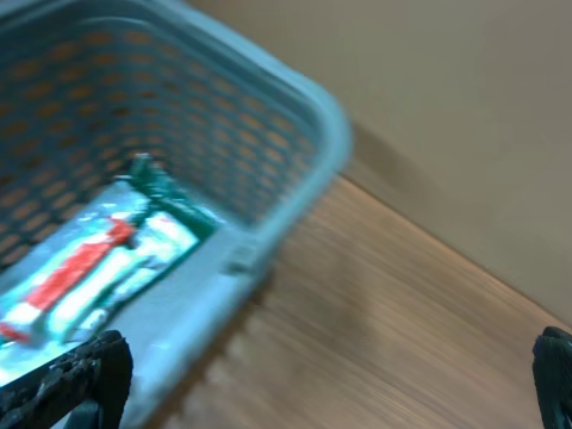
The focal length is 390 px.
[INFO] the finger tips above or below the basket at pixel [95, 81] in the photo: Below.
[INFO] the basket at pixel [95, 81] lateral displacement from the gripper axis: 243 millimeters left.
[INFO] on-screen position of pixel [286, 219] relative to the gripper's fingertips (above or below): Above.
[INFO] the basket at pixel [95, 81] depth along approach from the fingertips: 342 millimeters.
